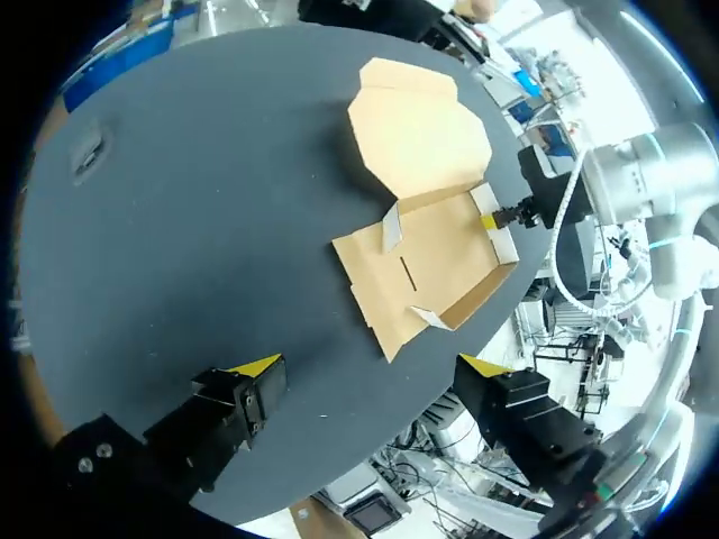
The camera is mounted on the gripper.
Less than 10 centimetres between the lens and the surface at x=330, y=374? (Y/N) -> N.
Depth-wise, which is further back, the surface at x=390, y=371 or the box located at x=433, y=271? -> The box located at x=433, y=271.
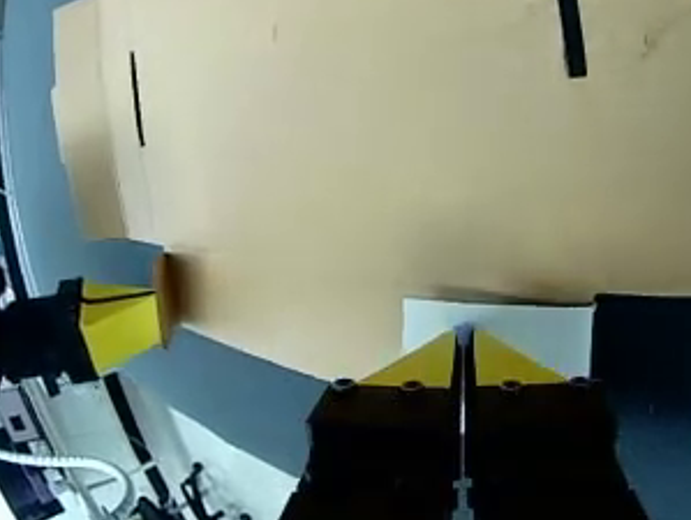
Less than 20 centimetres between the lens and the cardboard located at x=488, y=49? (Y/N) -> Y.
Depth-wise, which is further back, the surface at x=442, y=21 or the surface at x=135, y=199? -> The surface at x=135, y=199.
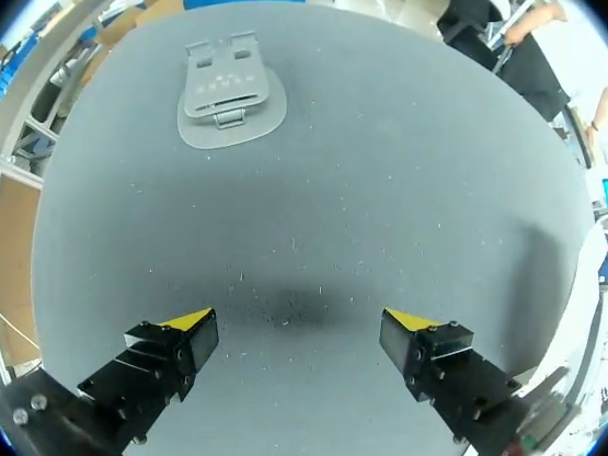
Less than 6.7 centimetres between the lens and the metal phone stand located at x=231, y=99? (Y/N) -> N.
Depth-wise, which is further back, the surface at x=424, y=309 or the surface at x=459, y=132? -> The surface at x=459, y=132.
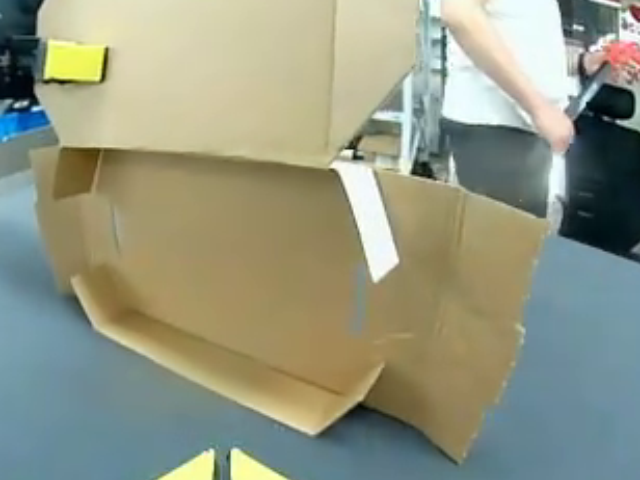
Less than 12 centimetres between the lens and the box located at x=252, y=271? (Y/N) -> N.
